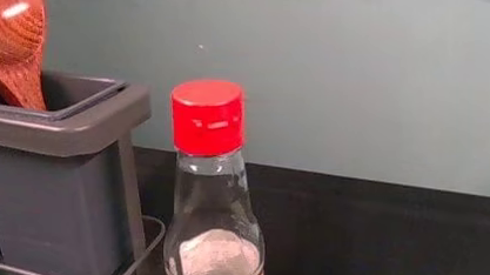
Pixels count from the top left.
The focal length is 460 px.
Query: In the real world, how wide is the red cap at pixel [208, 106]? (in cm)
Result: To fit around the red cap at pixel [208, 106], the fingers should spread 2.7 centimetres.
Query: Which one is less deep in the scene, the red cap at pixel [208, 106] or the bottle at pixel [214, 249]?
Result: Between the red cap at pixel [208, 106] and the bottle at pixel [214, 249], the one closer to the camera is the red cap.
